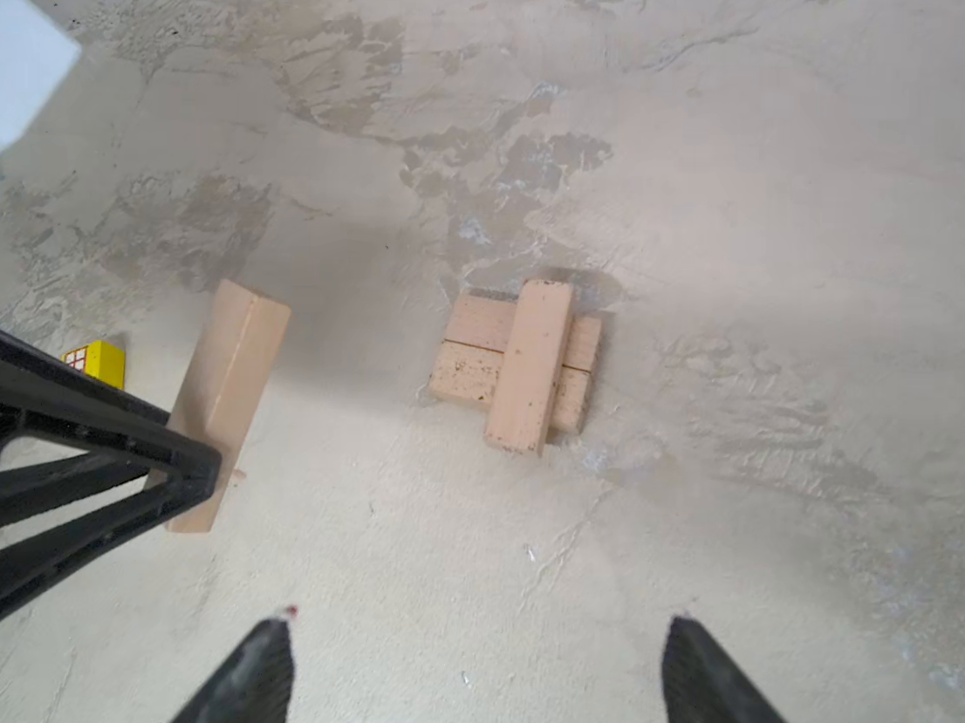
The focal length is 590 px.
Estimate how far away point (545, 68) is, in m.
0.37
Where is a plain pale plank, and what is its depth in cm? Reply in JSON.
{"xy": [524, 397], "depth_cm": 25.7}
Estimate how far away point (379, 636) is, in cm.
25.9
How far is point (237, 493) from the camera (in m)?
0.30
